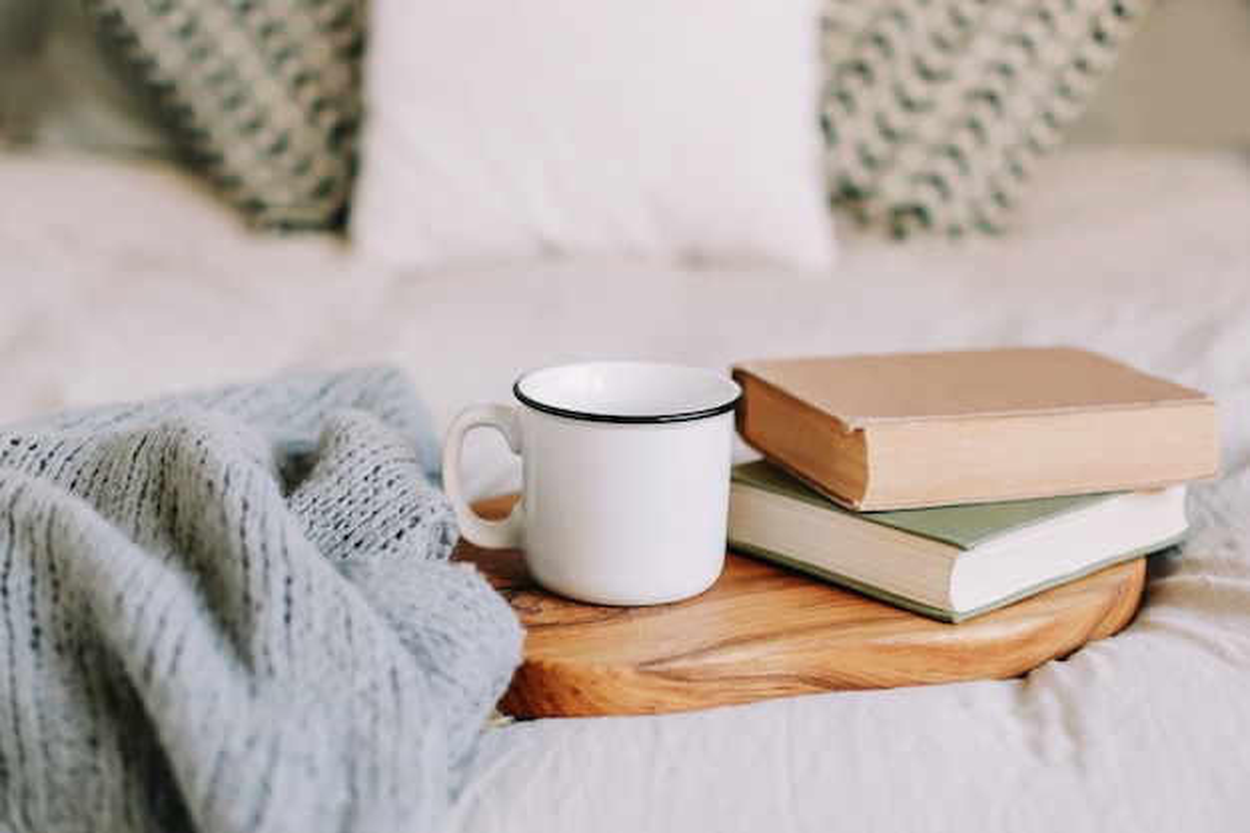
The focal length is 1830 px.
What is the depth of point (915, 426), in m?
0.713
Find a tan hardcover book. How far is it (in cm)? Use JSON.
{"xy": [975, 424], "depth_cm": 72.3}
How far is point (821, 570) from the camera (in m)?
0.737
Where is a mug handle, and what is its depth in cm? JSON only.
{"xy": [454, 484], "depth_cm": 74.2}
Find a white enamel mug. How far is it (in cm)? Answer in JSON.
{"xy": [612, 478], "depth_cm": 69.8}
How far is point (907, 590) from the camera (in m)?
0.710
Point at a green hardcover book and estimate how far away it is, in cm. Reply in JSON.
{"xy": [949, 540], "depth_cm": 69.1}
